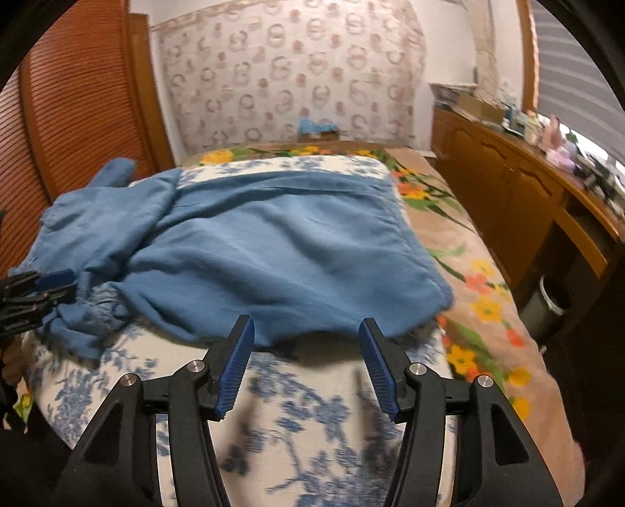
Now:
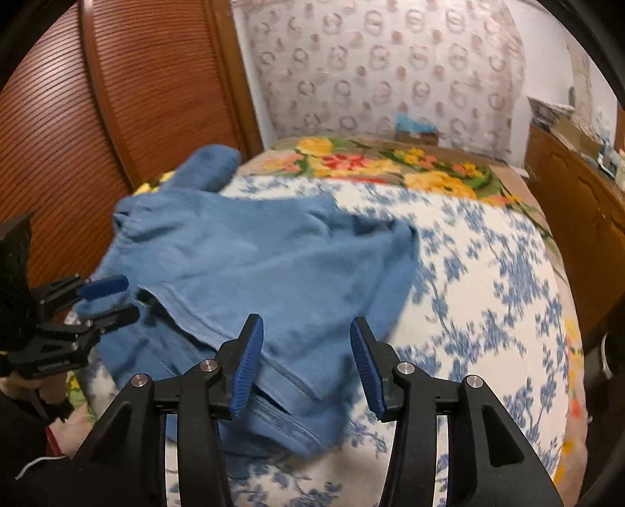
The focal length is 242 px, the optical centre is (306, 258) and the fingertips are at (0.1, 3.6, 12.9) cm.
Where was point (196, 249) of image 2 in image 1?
[90, 223]
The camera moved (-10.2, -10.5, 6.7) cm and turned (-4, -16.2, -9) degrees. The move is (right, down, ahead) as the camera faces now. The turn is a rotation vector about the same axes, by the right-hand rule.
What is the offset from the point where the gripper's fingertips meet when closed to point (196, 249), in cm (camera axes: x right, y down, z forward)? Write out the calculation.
In image 1: (90, 223)
Lens distortion: too large to triangulate
Depth ≈ 25.3 cm
Right of the camera ≈ -12.4 cm
Down from the camera ≈ -1.0 cm
From the fingertips = (right, down, depth) - fingertips = (-12.4, -1.0, 25.3) - (0.1, 3.6, 12.9) = (-12.5, -4.6, 12.4) cm
Would closing now pinch that exact spot? no
